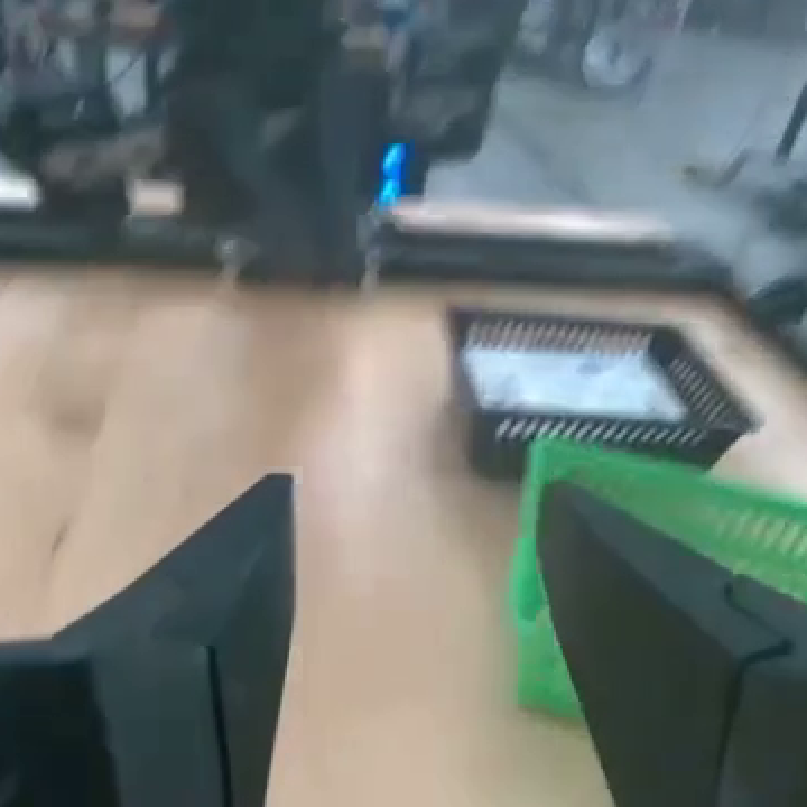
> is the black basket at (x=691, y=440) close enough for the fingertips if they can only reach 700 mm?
yes
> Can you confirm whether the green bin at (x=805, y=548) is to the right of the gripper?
yes
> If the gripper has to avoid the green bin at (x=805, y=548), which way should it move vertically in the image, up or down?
up
